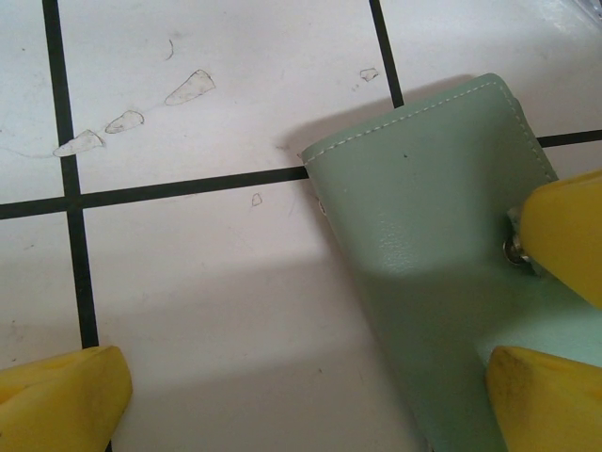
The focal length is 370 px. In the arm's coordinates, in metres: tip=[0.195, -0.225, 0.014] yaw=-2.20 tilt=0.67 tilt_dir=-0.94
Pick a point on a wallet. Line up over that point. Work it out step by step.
Wallet: at (417, 185)
Where the gripper would land: (296, 357)
Error right in the picture ≈ 0.030 m
Error up in the picture ≈ 0.047 m
Picture right, in the arm's axes = (cos(yaw), sin(yaw)) = (cos(-2.20), sin(-2.20)) = (-0.589, -0.808)
Picture up, in the arm's axes = (-sin(yaw), cos(yaw)) = (0.808, -0.589)
Move = error right * picture right + error up * picture up = 0.030 * (-0.589, -0.808) + 0.047 * (0.808, -0.589) = (0.020, -0.052) m
Goal = tip + move = (0.195, -0.225) + (0.020, -0.052) = (0.215, -0.277) m
Distance to move = sqrt(0.020^2 + (-0.052)^2) = 0.056 m
Lined up to begin with (within 0.02 m)? 0.056 >= 0.02, so no
